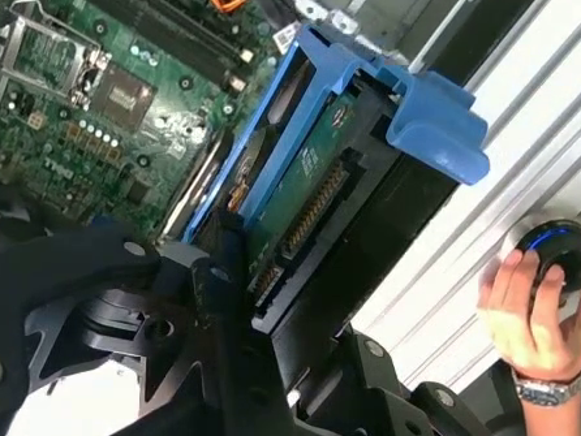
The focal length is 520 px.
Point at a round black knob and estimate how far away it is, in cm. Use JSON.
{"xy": [558, 250], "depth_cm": 42.6}
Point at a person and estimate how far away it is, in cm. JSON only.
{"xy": [530, 314], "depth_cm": 43.9}
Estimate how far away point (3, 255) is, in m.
0.089
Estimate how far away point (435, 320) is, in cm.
52.7
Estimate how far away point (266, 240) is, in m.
0.132
